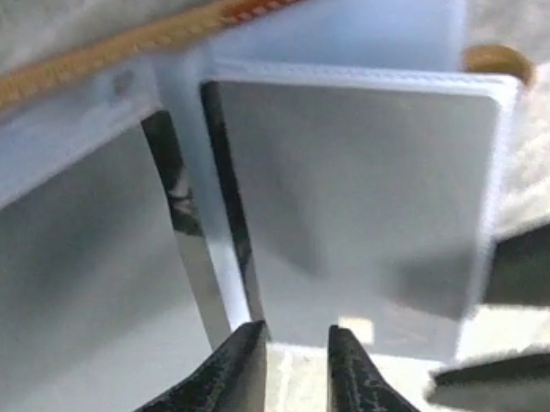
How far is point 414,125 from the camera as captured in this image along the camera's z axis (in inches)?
5.06

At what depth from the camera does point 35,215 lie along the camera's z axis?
10.9cm

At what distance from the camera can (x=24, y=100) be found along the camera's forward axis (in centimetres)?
11.8

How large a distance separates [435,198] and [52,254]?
0.243 feet

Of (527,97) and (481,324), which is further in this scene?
(481,324)

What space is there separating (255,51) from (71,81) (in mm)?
35

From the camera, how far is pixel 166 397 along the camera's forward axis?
0.324 ft

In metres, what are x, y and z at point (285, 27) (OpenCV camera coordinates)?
(0.002, -0.034, 0.135)

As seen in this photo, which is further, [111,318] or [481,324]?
[481,324]

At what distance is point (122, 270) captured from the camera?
12.9 centimetres

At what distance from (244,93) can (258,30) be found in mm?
13

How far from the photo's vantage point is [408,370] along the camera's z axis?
293 mm

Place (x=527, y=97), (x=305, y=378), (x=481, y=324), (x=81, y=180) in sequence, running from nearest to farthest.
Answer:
1. (x=81, y=180)
2. (x=527, y=97)
3. (x=305, y=378)
4. (x=481, y=324)

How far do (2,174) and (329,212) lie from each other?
66 mm

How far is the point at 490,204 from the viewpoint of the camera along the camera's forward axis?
137 mm

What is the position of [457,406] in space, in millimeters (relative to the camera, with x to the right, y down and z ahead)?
(40, 44, 143)

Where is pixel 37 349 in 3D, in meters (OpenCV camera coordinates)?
(-0.042, 0.025, 0.121)

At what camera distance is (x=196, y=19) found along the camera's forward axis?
12.6 centimetres

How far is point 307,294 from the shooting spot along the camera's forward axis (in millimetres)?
166

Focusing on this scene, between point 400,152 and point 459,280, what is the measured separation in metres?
0.038

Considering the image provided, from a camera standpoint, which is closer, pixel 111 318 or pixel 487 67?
pixel 111 318

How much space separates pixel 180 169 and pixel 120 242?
1.7 centimetres

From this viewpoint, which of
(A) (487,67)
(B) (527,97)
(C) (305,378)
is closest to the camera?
(A) (487,67)
